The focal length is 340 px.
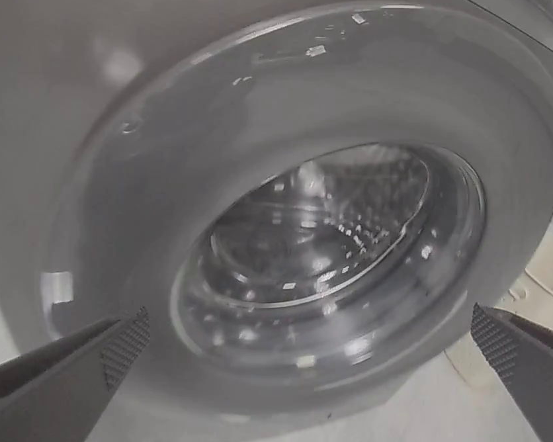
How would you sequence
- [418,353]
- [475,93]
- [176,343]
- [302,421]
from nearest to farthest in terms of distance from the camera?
[475,93] < [176,343] < [418,353] < [302,421]

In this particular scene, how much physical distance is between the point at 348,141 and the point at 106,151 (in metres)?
0.130

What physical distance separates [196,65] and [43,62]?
0.082m

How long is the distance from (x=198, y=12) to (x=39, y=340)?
0.965 feet

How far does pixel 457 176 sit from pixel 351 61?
0.190 metres

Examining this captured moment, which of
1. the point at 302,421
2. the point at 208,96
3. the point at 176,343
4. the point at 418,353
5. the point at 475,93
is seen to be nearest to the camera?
the point at 208,96

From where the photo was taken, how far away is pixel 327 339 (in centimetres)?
43.0

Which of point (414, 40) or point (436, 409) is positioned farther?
point (436, 409)

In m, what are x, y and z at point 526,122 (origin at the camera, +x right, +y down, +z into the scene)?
(0.195, -0.068, 0.219)

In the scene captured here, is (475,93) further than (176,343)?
No

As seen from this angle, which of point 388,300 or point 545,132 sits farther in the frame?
point 388,300

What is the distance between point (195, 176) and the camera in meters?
0.177

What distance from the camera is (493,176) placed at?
0.254 metres

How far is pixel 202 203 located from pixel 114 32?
0.101 m

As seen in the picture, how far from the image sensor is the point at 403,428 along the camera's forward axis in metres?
0.672

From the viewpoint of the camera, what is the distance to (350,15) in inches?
5.31

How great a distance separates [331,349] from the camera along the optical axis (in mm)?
424

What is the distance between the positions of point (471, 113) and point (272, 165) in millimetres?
138

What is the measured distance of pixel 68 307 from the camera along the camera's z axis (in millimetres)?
209

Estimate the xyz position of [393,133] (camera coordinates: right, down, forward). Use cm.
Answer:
(7.1, -5.2, 19.6)

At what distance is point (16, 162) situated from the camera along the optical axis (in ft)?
0.554

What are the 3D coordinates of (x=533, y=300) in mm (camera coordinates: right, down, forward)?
(517, 190, 605)

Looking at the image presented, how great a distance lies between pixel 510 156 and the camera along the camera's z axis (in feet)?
0.788
